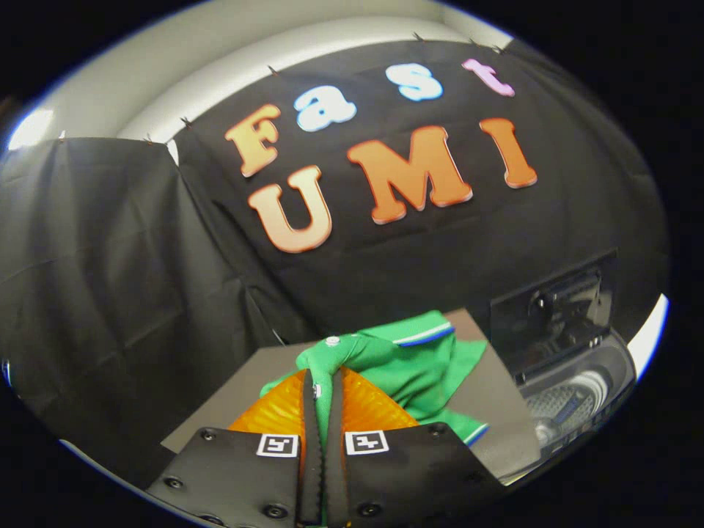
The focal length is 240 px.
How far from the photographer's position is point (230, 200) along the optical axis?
0.94 m

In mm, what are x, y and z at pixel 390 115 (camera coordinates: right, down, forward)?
(167, -641, 736)

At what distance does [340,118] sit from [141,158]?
932mm

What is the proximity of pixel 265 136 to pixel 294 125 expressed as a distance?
0.14m

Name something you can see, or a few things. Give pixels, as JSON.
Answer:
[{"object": "grey table", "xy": [485, 399]}, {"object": "washing machine", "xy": [581, 404]}, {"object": "green shirt", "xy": [411, 364]}]

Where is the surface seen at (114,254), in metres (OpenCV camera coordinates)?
(-0.839, -0.053, 0.543)

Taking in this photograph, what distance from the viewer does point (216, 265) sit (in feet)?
3.06

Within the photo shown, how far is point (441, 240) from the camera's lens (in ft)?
2.74

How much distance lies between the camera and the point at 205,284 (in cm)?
86.4

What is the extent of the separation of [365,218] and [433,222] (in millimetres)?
247

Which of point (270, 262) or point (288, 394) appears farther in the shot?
point (270, 262)

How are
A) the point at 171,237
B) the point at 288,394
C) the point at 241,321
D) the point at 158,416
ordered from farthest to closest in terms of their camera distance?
the point at 241,321
the point at 171,237
the point at 158,416
the point at 288,394

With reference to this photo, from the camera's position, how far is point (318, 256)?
0.94 meters

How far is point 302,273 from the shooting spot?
3.211 ft

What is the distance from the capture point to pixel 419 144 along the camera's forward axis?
0.75 meters

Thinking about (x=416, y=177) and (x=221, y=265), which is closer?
(x=416, y=177)

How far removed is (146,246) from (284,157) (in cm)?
68.6

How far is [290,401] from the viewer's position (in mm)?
90
